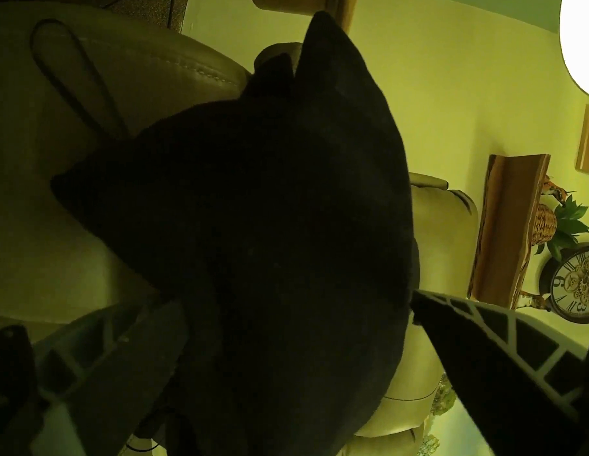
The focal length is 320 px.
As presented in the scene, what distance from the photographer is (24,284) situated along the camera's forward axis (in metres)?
0.122

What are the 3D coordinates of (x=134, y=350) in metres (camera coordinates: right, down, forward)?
(-0.038, 0.029, 0.073)

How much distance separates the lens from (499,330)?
0.252ft

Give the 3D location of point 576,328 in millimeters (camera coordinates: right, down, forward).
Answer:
(1338, 497, 1271)

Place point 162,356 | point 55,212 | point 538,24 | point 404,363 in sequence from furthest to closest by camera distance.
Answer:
point 538,24 → point 404,363 → point 55,212 → point 162,356

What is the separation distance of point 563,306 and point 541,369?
1661 millimetres

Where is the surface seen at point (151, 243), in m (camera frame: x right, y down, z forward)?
(-0.047, 0.005, 0.104)

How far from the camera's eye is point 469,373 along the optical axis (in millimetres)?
78

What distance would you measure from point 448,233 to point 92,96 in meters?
0.769

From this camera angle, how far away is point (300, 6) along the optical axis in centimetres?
35.3

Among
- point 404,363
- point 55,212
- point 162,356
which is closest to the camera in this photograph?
point 162,356

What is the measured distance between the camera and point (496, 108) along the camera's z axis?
3.809 feet

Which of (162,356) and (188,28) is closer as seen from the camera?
(162,356)

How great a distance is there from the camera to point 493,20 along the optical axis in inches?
43.32

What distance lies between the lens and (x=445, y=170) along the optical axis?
3.965ft

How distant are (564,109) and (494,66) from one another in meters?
0.383

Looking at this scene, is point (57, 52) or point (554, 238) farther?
point (554, 238)

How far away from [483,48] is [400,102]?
1.413 ft

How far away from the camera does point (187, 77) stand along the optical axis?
0.450ft

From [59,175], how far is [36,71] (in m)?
0.041

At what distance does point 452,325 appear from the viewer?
3.44 inches

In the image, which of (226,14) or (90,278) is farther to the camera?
(226,14)
